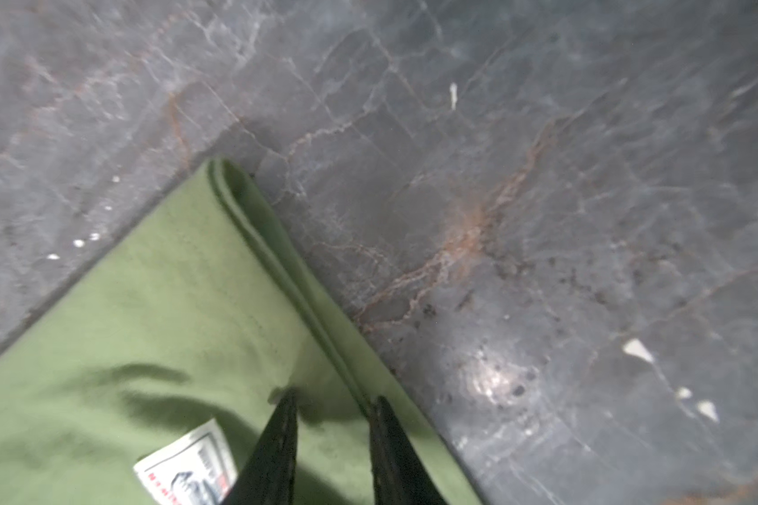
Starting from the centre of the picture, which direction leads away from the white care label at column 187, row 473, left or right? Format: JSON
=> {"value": "right"}
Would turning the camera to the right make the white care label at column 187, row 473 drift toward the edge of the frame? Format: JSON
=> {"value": "yes"}
